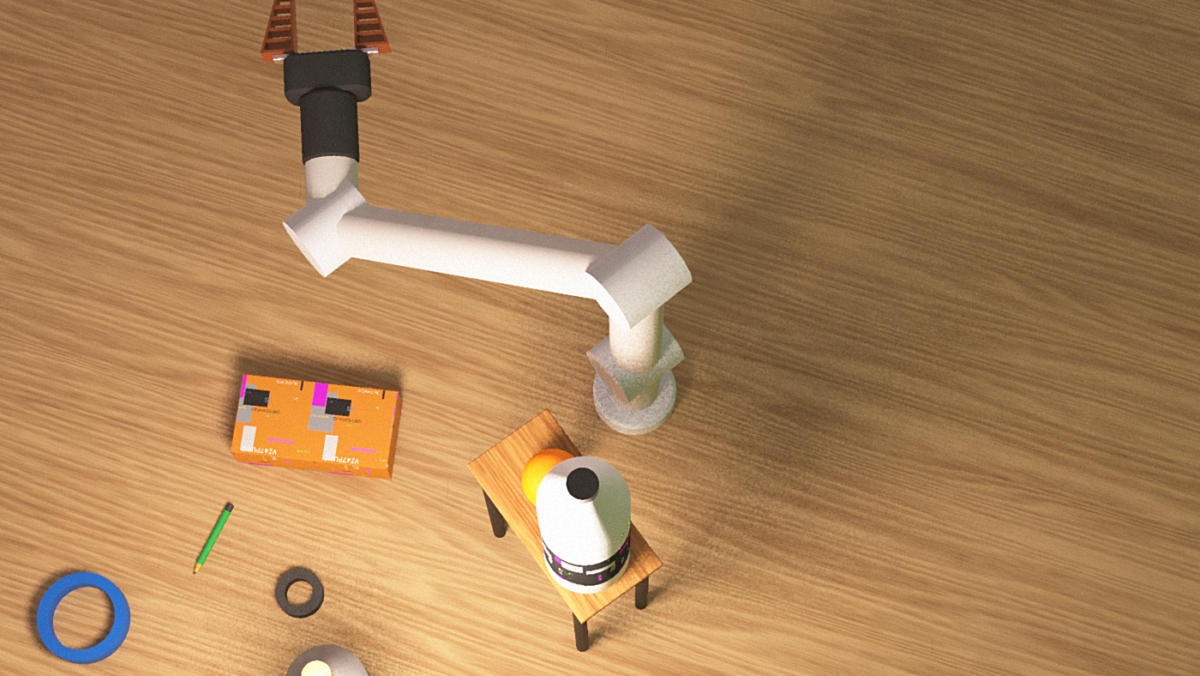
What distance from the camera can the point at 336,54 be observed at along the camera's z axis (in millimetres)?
2491

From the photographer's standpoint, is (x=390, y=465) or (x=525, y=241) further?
(x=390, y=465)

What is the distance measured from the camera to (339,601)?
267.3 cm

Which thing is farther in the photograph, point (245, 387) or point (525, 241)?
point (245, 387)

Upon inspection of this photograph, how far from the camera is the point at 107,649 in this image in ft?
8.647

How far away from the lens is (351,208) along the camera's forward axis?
2444 mm

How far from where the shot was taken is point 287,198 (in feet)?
9.226

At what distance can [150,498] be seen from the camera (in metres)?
2.709

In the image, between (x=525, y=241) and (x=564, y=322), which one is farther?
(x=564, y=322)

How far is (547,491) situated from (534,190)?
736 millimetres

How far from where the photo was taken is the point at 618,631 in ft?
8.731

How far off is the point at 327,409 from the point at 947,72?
0.860 meters

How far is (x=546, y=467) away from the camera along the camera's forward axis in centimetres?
235.6

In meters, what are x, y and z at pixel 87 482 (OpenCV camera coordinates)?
(-0.597, 0.168, 2.715)

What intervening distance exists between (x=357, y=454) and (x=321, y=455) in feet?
0.135

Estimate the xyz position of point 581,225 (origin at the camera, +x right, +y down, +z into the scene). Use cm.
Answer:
(-2.2, -13.5, 279.9)

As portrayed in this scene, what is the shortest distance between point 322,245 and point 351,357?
1.110 ft

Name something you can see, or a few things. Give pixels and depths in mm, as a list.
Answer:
- bottle (585, 523): 2129 mm
